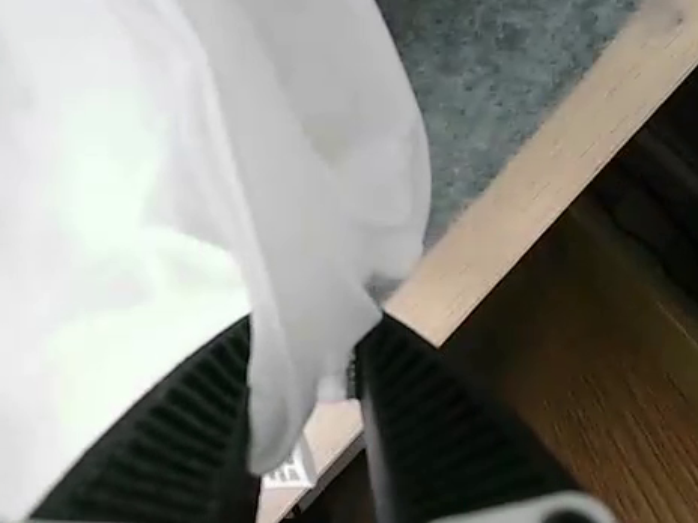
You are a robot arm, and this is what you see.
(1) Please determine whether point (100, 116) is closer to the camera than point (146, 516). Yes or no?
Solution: no
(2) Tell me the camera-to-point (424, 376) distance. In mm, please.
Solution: roughly 106 millimeters
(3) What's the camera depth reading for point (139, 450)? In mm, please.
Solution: roughly 92 millimeters
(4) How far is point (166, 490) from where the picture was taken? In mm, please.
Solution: roughly 87 millimeters
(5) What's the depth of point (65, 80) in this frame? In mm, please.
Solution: roughly 152 millimeters
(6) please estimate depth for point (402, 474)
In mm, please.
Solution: roughly 89 millimeters
